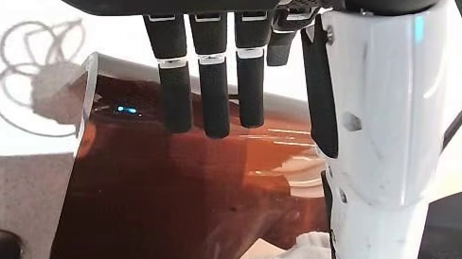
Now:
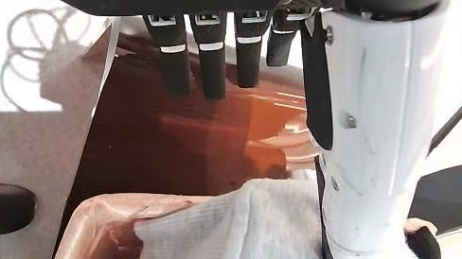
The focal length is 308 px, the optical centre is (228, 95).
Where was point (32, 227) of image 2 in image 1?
out of view
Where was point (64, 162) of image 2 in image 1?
[52, 200]
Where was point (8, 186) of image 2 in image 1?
out of view
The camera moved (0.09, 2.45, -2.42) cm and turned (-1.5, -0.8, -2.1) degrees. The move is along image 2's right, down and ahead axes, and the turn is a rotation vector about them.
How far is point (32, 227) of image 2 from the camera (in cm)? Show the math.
In image 1: out of view, so can't triangulate
Depth by eye ≈ 41.1 cm
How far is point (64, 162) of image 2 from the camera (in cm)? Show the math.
In image 1: (52, 200)
Lens distortion: small
With the camera's turn undone = (52, 200) rotated by (1.5, 0.8, 2.1) degrees = (56, 184)
Parallax in y = 184 - 162 = 22 px
Pixels from centre = 184 - 95 = 89 px
Depth = (focal length × move down - pixels from centre × move ahead) / parallax = (308 × 2.45 - 89 × (-2.42)) / 22 = (754.6 - (-215.38)) / 22 = 969.98 / 22 = 44.1 cm
